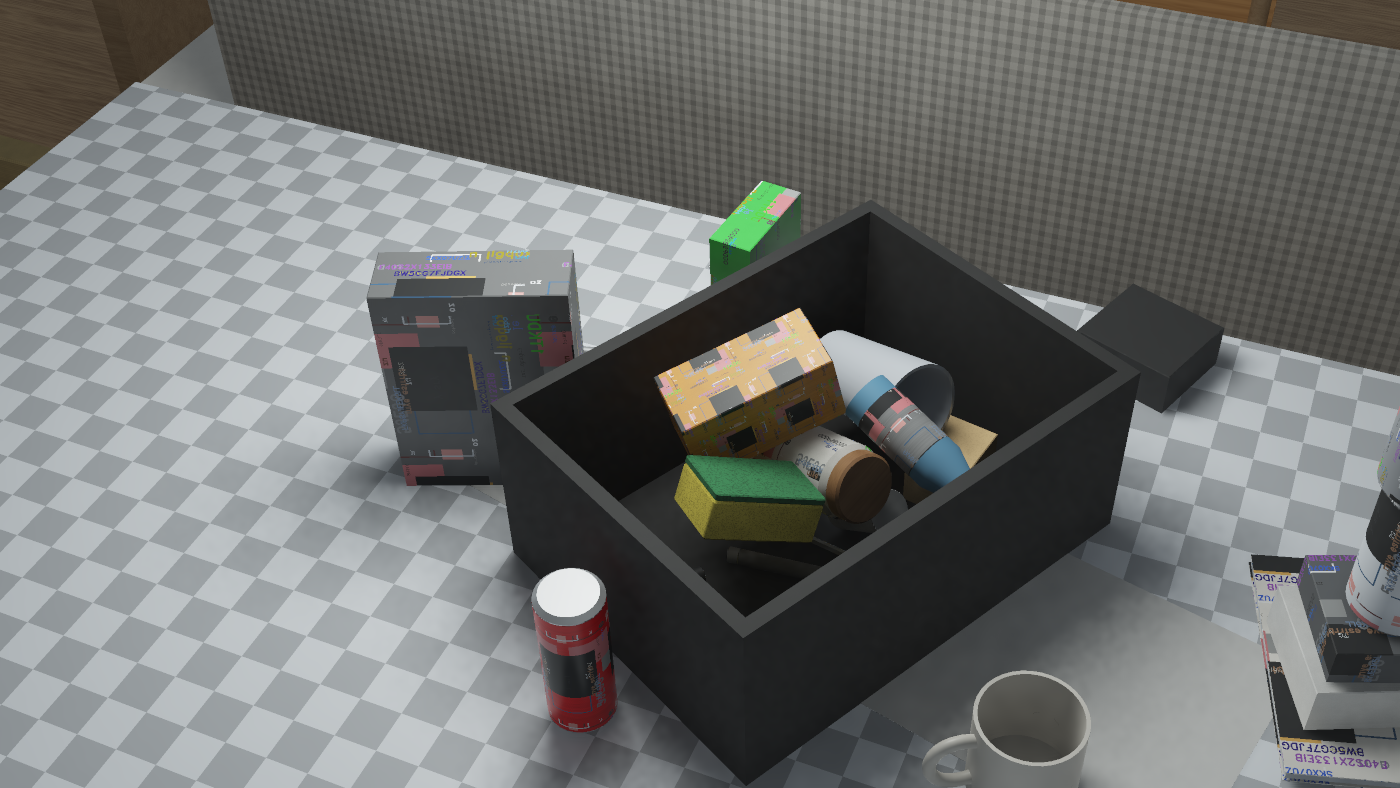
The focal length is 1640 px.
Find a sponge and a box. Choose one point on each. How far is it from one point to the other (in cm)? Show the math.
Sponge: pixel (749, 499), depth ~ 120.8 cm
Box: pixel (466, 348), depth ~ 131.8 cm
Offset in the image plane ~ 25.2 cm
Depth offset = 131.8 - 120.8 = 11.0 cm
Straight-line distance = sqrt(offset in the image plane**2 + depth offset**2) = sqrt(25.2**2 + 11.0**2) = 27.5 cm
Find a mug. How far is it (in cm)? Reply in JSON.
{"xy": [1021, 731], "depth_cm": 120.9}
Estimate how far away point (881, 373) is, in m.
1.332
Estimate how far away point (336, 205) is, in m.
1.739
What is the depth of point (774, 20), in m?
1.720
